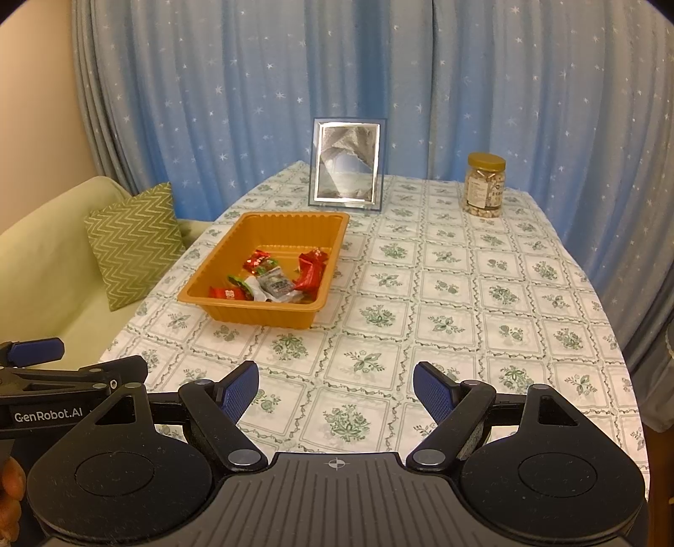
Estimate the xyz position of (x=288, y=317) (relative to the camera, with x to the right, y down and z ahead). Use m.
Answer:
(-0.064, 0.035, 0.416)

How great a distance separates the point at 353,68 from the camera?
2.554ft

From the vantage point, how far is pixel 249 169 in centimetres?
109.1

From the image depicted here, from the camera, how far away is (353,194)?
69.8 cm

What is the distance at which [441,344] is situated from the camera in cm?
40.1

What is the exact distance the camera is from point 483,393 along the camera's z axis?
8.3cm

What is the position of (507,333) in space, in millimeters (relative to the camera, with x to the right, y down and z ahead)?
(246, 61, 404)

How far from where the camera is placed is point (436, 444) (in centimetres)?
6.1

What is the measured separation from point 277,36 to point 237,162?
496 millimetres

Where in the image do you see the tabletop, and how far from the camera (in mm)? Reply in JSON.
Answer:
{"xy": [464, 295], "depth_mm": 476}

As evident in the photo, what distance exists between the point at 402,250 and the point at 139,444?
0.567 meters

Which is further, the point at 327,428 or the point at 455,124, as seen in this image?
the point at 455,124

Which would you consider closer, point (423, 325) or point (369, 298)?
point (423, 325)

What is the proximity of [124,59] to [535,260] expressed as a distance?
1611mm

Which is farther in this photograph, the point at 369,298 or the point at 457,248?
the point at 457,248

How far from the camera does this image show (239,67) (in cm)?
82.9

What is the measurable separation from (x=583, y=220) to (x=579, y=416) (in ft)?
3.786

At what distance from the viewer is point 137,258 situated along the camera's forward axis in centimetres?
97.2
